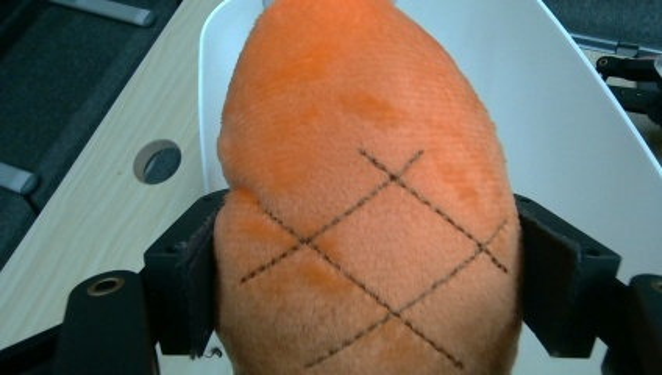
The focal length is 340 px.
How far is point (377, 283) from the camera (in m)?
0.061
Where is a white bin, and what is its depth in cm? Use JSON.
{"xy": [576, 133], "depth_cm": 18.0}
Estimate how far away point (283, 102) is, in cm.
6.6
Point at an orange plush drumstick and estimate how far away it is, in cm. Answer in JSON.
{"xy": [367, 203], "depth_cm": 6.2}
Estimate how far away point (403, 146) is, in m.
0.063
